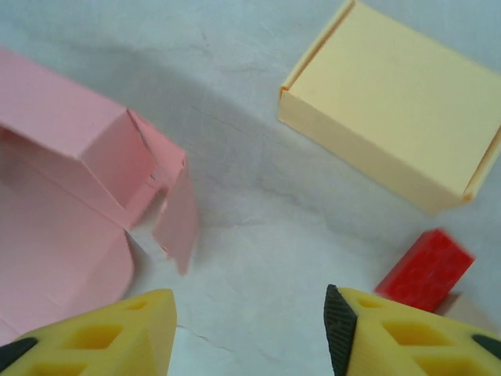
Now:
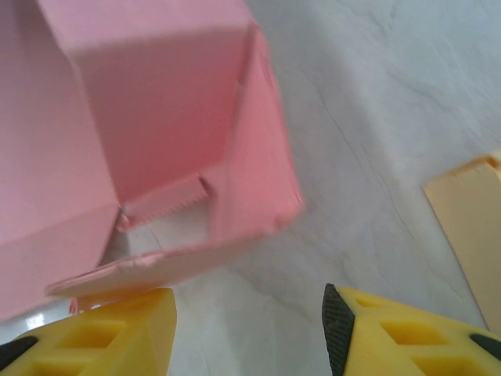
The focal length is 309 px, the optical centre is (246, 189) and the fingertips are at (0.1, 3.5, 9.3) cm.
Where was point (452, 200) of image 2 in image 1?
[290, 116]
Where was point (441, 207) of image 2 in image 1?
[291, 122]
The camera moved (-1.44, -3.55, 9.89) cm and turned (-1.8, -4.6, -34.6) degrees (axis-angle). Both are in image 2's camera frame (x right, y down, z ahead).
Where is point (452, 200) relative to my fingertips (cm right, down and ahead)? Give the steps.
In image 1: (290, 116)
Lens distortion: small
Corrected for the turn = (290, 116) rotated by (1.8, 4.6, 34.6) degrees = (352, 151)
Shift in x = 352 − 452 = -100 px
Pixels from centre = 352 − 246 = 106 px
Depth = (focal length × move right − pixels from centre × move ahead) ÷ shift = (309 × (-1.44) − 106 × 9.89) ÷ (-100) = (-444.96 − 1048.34) ÷ (-100) = -1493.3 ÷ (-100) = 14.9 cm
Right of the camera = (x − centre x) × depth ÷ focal length = (452 − 246) × 14.9 ÷ 309 = 9.9 cm
Down from the camera = (y − centre y) × depth ÷ focal length = (200 − 189) × 14.9 ÷ 309 = 0.5 cm
Offset = (right, down, depth) − fingertips = (9.9, 0.5, 14.9) − (0.1, 3.5, 9.3) = (9.8, -3.0, 5.6) cm
Is that point where the fingertips would close? no
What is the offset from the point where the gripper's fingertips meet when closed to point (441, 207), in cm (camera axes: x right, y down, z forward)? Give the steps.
In image 1: (291, 122)
Lens distortion: small
Corrected for the turn = (291, 122) rotated by (1.8, 4.6, 34.6) degrees = (350, 157)
Shift in x = 350 − 441 = -91 px
Pixels from centre = 350 − 246 = 104 px
Depth = (focal length × move right − pixels from centre × move ahead) ÷ shift = (309 × (-1.44) − 104 × 9.89) ÷ (-91) = (-444.96 − 1028.56) ÷ (-91) = -1473.52 ÷ (-91) = 16.2 cm
Right of the camera = (x − centre x) × depth ÷ focal length = (441 − 246) × 16.2 ÷ 309 = 10.2 cm
Down from the camera = (y − centre y) × depth ÷ focal length = (207 − 189) × 16.2 ÷ 309 = 0.9 cm
Offset = (right, down, depth) − fingertips = (10.2, 0.9, 16.2) − (0.1, 3.5, 9.3) = (10.1, -2.6, 6.9) cm
Is that point where the fingertips would close? no
